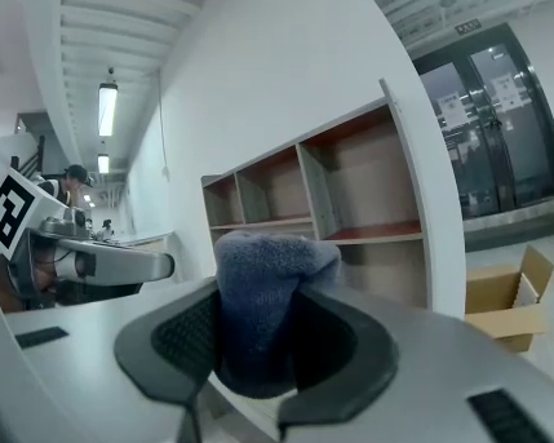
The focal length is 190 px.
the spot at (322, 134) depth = 18.3 inches
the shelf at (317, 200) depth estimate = 20.9 inches
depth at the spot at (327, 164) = 23.4 inches
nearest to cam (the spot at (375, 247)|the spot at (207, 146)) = the spot at (375, 247)
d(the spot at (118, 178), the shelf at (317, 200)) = 183.9 inches
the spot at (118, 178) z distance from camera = 135.2 inches
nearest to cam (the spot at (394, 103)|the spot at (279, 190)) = the spot at (394, 103)
